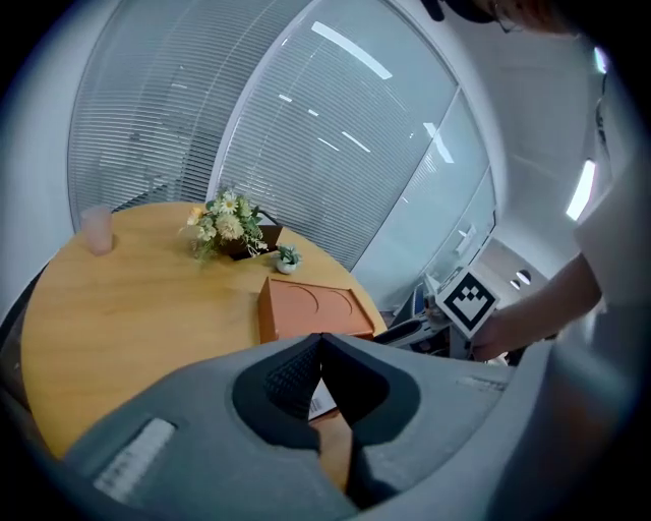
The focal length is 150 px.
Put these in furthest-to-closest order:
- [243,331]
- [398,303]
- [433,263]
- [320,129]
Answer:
1. [398,303]
2. [433,263]
3. [320,129]
4. [243,331]

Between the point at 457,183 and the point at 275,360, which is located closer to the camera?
the point at 275,360

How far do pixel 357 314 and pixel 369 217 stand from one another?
2.755 ft

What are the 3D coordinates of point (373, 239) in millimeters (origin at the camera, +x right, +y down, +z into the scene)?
(391, -152, 1167)

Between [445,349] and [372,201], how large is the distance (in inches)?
38.78

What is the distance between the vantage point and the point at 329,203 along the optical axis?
89.0 centimetres

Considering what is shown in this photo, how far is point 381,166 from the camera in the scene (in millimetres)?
846

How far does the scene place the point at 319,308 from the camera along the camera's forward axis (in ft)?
1.066

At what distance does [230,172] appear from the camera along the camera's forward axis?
0.619m

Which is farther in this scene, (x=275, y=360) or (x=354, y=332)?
(x=354, y=332)

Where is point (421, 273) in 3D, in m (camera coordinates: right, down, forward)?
(1.266, 0.187, 1.793)

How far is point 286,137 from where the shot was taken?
0.614 meters

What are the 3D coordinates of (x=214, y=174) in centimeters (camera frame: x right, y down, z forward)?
(-51.8, -39.8, 57.8)

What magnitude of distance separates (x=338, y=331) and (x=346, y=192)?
813 millimetres

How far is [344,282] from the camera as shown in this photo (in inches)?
24.88

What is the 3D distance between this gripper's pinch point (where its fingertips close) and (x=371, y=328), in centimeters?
28.8

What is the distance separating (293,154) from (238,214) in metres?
0.558

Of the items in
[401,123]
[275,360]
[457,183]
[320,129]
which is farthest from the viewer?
[457,183]

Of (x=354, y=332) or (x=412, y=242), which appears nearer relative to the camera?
(x=354, y=332)

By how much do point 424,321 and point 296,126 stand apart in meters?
0.878

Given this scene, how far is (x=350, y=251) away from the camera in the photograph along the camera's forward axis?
1176 mm

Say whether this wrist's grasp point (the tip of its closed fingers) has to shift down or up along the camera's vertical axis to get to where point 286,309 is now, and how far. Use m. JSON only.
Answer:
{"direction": "down", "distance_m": 0.043}

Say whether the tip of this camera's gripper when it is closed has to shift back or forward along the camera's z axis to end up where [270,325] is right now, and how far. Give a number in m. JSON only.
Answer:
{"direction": "forward", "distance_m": 0.135}

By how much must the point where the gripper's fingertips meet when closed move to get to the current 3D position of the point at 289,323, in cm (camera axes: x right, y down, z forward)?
(-6.9, 6.0, 14.6)

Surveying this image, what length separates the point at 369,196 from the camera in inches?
37.36

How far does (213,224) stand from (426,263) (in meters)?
2.079

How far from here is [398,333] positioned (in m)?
0.244
